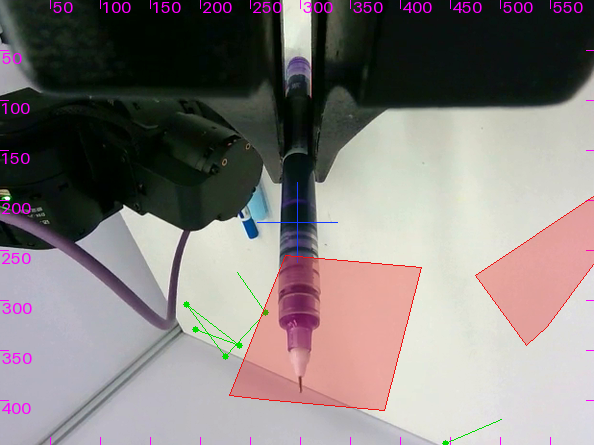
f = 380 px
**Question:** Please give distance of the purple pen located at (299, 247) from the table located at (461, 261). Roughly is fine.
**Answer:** 343 mm

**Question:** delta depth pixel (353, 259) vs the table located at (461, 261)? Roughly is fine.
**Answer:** 91 mm

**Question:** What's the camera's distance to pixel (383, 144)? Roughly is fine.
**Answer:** 374 mm

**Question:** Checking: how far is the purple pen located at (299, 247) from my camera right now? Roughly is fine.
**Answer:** 94 mm

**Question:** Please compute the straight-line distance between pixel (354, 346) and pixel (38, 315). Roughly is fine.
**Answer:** 671 mm

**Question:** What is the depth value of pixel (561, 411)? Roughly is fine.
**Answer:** 413 mm

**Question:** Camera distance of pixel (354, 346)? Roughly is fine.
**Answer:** 579 mm

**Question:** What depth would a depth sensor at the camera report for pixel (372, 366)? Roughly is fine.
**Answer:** 579 mm

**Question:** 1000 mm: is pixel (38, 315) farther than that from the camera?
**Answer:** no

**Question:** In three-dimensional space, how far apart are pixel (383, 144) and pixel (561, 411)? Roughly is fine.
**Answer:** 354 mm

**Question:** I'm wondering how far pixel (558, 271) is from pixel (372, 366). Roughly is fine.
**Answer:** 324 mm

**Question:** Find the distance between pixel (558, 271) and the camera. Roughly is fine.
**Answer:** 336 mm

